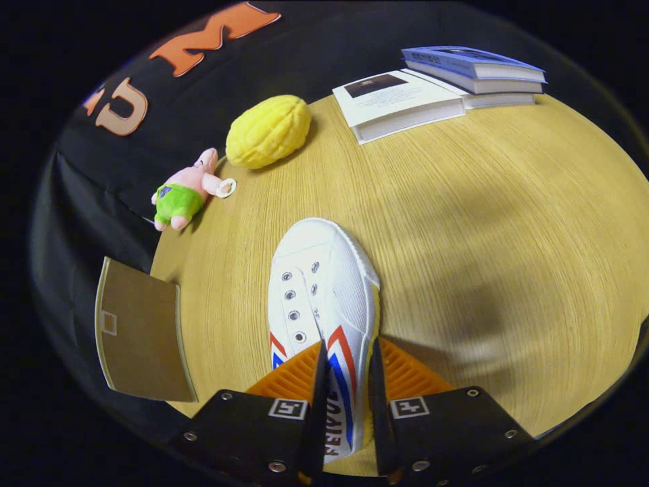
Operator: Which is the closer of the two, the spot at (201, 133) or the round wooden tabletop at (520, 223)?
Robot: The round wooden tabletop at (520, 223).
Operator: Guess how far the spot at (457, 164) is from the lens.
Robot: ~17.4 centimeters.
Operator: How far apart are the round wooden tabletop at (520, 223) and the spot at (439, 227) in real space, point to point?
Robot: ~7.4 centimeters.
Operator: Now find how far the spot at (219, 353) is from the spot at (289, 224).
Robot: ~22.0 centimeters.
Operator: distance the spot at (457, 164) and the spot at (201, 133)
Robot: ~77.2 centimeters.
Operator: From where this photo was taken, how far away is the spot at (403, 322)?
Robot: ~15.2 centimeters.
